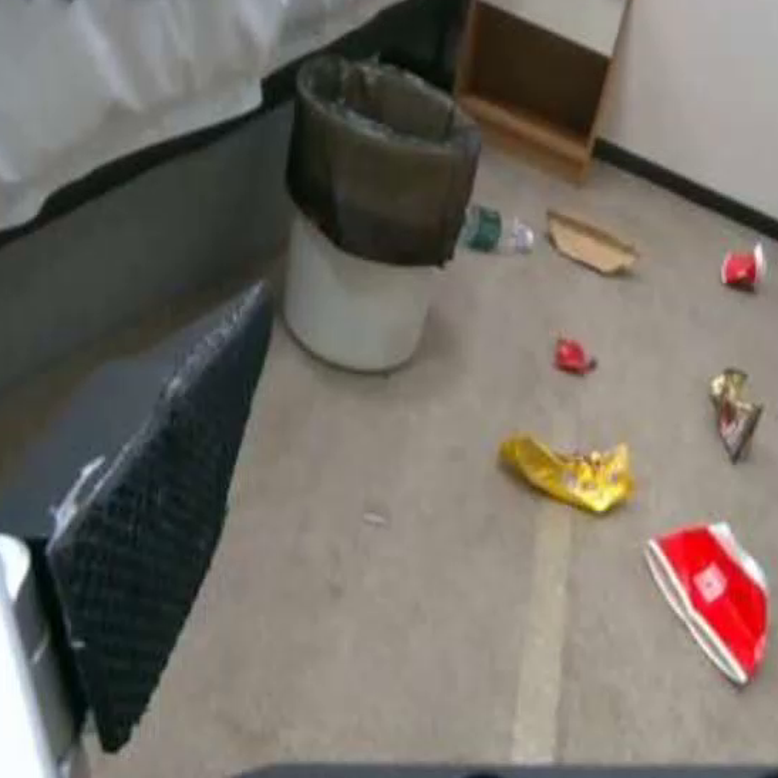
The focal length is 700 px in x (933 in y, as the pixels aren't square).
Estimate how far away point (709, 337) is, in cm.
139.0
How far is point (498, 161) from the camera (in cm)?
178.0
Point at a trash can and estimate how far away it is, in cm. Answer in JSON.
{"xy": [383, 157], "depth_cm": 80.2}
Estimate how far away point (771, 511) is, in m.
1.003
